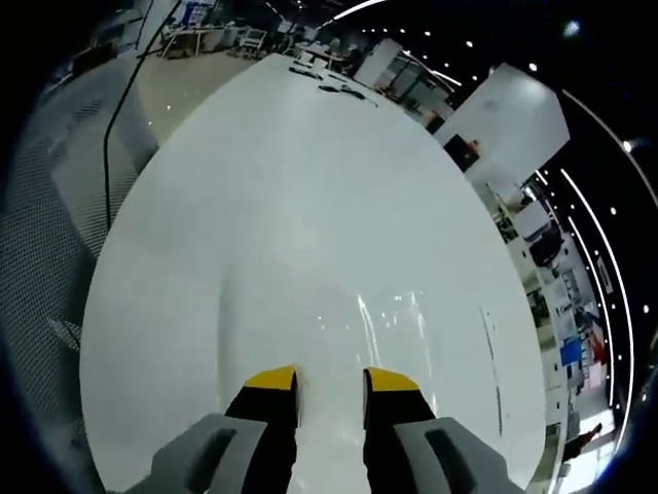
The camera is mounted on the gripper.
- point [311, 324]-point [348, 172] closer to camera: point [311, 324]
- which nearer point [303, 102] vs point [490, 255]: point [303, 102]
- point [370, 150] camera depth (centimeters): 45.0
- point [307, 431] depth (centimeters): 13.7
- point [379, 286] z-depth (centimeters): 25.0
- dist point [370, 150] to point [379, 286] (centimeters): 35.3
